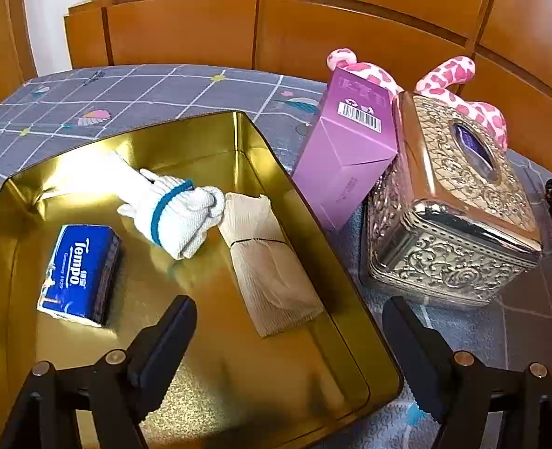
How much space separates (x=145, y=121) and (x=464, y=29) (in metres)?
0.541

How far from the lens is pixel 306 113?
38.8 cm

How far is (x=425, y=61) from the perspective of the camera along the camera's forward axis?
395mm

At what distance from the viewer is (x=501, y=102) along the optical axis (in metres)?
0.381

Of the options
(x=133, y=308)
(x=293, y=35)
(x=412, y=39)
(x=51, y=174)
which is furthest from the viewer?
(x=293, y=35)

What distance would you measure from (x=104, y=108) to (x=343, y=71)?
0.387 meters

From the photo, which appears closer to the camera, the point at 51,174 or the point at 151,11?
the point at 51,174

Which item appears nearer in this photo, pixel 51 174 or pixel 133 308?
pixel 133 308

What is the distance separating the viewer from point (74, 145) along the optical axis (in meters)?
0.327

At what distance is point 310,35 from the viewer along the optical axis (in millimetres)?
438

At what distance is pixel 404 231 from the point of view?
16.1 cm

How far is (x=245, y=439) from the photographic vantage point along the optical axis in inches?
5.70

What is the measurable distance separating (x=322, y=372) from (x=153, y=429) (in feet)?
0.408

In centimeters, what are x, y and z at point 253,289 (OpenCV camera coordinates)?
(-1.5, 4.4, 18.7)

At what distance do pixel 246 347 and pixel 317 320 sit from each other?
55 millimetres

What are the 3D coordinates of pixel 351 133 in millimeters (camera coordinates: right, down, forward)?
(52, -63, 186)

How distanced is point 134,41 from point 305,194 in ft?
1.999

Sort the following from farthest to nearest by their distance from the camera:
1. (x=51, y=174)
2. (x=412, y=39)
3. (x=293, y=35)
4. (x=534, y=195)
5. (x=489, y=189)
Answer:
(x=293, y=35)
(x=412, y=39)
(x=534, y=195)
(x=51, y=174)
(x=489, y=189)

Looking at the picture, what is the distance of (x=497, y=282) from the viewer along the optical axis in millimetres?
163

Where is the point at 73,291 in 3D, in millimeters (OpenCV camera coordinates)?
(-147, 49, 165)

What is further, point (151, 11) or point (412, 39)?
point (151, 11)

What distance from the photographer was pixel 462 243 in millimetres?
149

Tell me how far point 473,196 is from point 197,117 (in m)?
0.256
